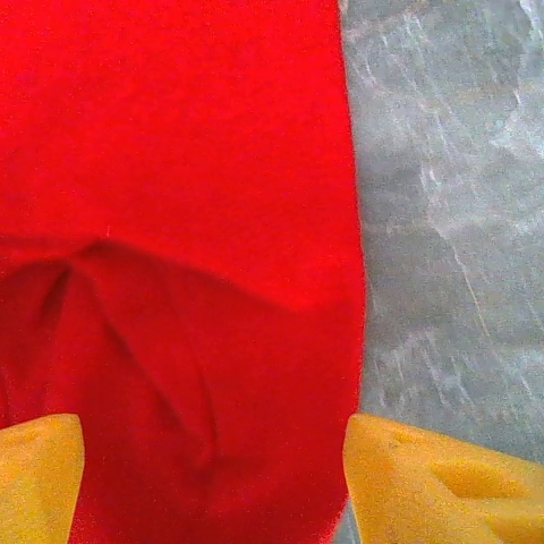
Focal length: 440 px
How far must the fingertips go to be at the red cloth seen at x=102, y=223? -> It's 6.4 centimeters.
